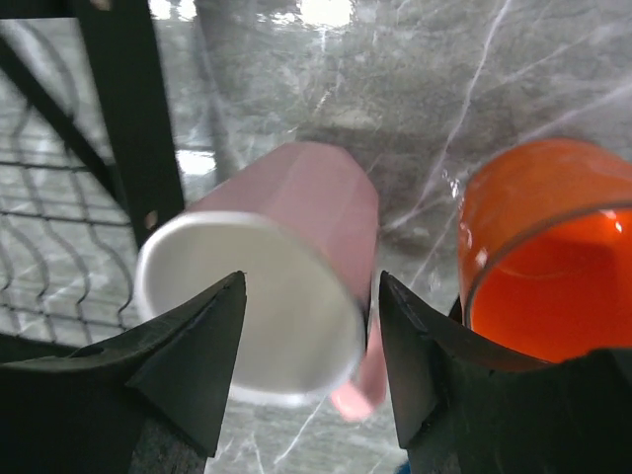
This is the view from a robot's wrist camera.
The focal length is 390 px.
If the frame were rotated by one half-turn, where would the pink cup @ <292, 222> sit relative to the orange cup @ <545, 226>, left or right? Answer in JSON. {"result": "right"}
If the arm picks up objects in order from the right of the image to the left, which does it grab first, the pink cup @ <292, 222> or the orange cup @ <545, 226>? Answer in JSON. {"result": "the orange cup"}
